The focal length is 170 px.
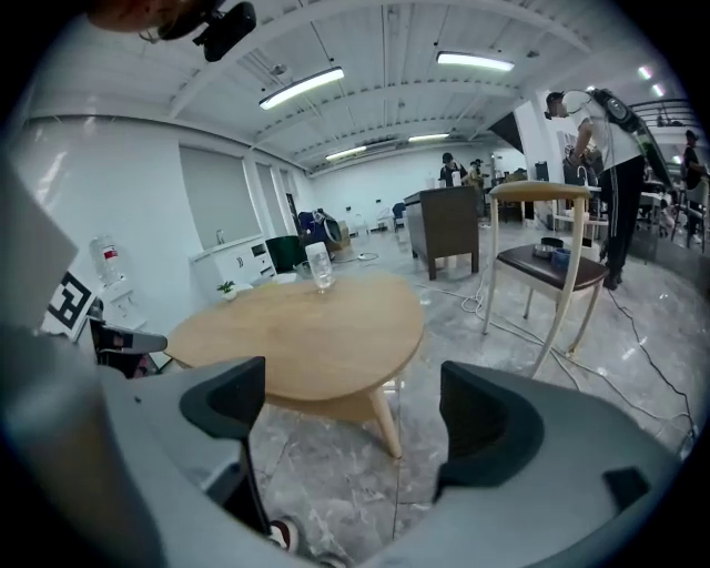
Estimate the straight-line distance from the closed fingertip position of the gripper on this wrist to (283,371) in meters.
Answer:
0.20

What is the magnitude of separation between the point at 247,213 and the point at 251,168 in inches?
39.48

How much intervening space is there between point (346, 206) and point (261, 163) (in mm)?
2724

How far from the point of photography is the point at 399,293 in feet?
1.33

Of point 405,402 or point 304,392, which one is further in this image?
point 405,402

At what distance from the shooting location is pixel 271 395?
0.686 ft

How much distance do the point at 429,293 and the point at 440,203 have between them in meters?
0.71

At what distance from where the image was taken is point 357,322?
1.102ft

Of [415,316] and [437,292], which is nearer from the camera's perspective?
[415,316]

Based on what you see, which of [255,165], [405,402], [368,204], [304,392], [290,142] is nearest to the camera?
[304,392]

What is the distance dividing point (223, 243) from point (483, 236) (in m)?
4.04

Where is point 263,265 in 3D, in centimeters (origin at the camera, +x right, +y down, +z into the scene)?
(-133.6, -20.4, 228.1)

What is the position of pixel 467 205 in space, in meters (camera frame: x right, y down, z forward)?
(0.900, -0.585, 1.111)

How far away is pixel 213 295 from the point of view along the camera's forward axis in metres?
1.67

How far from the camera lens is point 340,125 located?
3.02 metres

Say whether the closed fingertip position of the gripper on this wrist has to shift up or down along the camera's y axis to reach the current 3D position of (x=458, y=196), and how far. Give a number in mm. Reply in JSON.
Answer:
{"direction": "up", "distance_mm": 698}

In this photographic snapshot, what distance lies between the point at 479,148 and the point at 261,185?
6.29 m

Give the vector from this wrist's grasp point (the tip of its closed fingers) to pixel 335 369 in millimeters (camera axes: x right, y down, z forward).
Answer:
(-21, 83, 124)

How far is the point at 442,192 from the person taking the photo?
111.1cm

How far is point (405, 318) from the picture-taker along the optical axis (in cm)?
30.9

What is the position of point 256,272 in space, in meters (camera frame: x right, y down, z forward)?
(-1.349, -0.099, 2.123)

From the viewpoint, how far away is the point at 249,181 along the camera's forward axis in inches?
109.81

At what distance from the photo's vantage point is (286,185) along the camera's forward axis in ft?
13.98

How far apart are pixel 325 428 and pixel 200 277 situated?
2.16m

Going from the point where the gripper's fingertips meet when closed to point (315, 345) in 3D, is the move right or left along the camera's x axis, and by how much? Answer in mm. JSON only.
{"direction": "left", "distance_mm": 65}

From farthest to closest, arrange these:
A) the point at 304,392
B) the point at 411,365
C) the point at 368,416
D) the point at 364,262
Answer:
1. the point at 364,262
2. the point at 411,365
3. the point at 368,416
4. the point at 304,392
